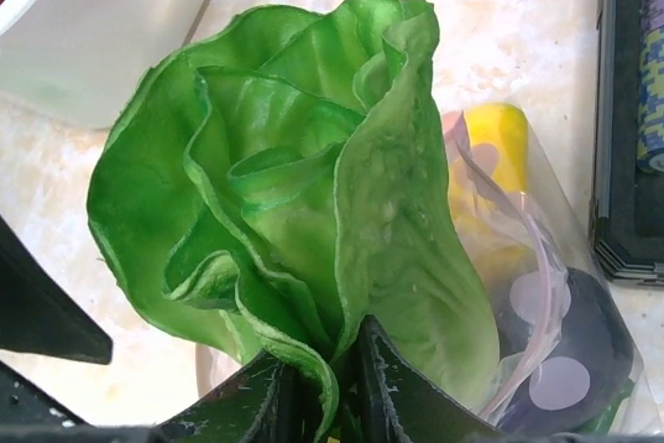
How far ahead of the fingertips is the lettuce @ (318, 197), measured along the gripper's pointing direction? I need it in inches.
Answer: 0.3
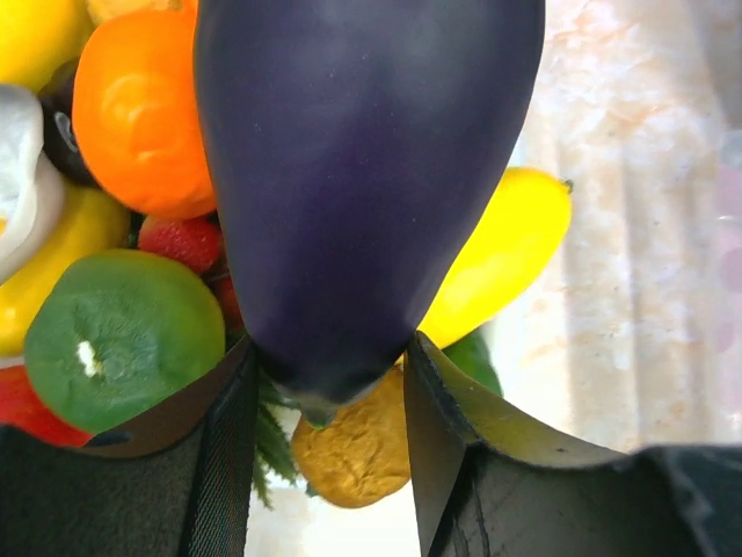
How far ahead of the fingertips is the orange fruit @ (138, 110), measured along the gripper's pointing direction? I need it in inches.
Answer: 3.2
